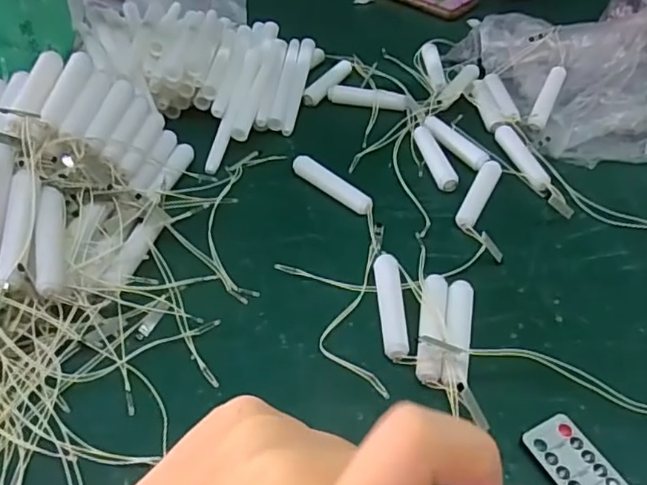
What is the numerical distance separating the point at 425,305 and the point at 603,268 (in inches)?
6.79

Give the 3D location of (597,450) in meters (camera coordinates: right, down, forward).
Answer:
(0.175, 0.133, 0.367)

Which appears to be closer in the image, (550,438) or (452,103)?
(550,438)

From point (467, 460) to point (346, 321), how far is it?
0.305m

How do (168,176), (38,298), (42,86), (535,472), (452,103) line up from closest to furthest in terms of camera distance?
(535,472), (38,298), (42,86), (168,176), (452,103)

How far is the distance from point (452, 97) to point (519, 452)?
412 mm

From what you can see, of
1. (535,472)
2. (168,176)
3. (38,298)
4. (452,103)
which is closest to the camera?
(535,472)

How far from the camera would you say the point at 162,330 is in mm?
430

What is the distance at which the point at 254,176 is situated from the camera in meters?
0.561

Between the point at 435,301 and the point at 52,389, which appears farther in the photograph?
the point at 435,301

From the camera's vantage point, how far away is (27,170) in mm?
436

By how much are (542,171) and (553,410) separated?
26.2 centimetres

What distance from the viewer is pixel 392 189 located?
0.561 meters

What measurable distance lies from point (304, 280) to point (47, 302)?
190 millimetres

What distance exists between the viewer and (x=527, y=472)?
358 millimetres

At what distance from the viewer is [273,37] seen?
674mm

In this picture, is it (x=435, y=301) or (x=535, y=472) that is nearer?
(x=535, y=472)

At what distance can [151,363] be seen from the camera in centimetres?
40.7

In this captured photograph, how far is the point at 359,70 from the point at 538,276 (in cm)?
36.5

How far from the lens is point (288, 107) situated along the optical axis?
0.624 m

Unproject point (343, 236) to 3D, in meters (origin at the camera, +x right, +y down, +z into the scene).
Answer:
(0.018, -0.006, 0.506)

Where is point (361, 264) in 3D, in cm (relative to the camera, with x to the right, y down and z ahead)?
(3.2, 1.8, 48.0)

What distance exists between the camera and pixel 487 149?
58.9 centimetres
